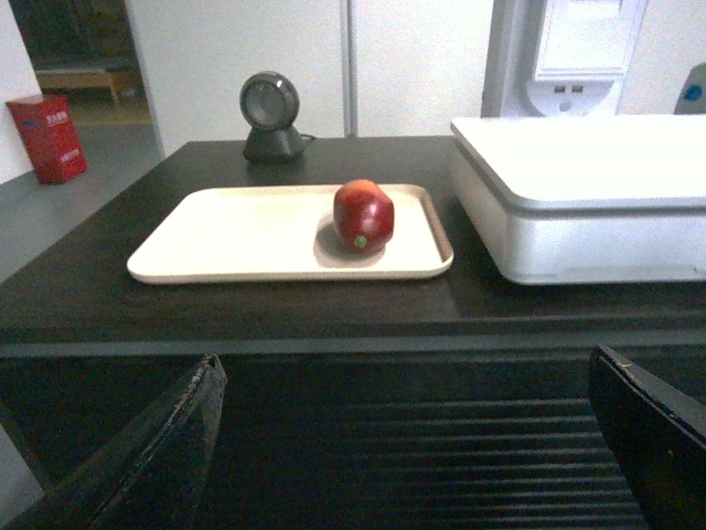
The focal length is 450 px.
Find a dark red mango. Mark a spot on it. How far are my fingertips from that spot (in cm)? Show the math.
Where the fingertips would meet: pixel (402, 375), depth: about 10.0 cm
Dark red mango: pixel (363, 215), depth: about 40.5 cm
Ahead = object depth - fingertip depth = 40.5 - 10.0 = 30.5 cm
Right of the fingertips: about -0.9 cm
Down from the fingertips: about -7.6 cm
Total distance = sqrt(ahead^2 + right^2 + down^2) = sqrt(30.5^2 + (-0.9)^2 + (-7.6)^2) = 31.4 cm
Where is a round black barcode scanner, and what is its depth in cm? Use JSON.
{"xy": [273, 116], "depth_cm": 70.1}
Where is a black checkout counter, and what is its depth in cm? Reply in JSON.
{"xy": [167, 304], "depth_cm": 37.3}
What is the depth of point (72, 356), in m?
0.360
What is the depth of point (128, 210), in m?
0.557
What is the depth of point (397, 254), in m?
0.433
